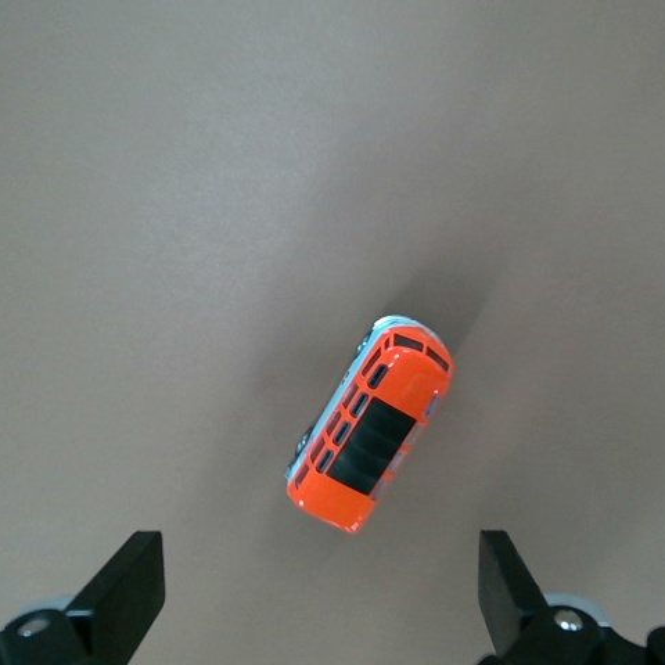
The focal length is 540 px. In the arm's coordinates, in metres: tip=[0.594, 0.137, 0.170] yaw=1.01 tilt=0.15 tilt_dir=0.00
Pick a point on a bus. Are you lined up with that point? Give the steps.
Bus: at (370, 427)
Where the gripper would land: (316, 379)
Offset right in the picture ≈ 0.027 m
Offset up in the picture ≈ -0.010 m
Picture right, in the arm's axes = (cos(yaw), sin(yaw)) = (cos(1.01), sin(1.01)) = (0.532, 0.847)
Picture up, in the arm's axes = (-sin(yaw), cos(yaw)) = (-0.847, 0.532)
Move = offset right · picture right + offset up · picture up = 0.027 · (0.532, 0.847) + (-0.010) · (-0.847, 0.532) = (0.023, 0.018) m
Target = tip + move = (0.594, 0.137) + (0.023, 0.018) = (0.617, 0.155) m
Distance to move = √(0.023² + 0.018²) = 0.029 m
Lined up (within 0.02 m)? 0.029 ≥ 0.02, so no
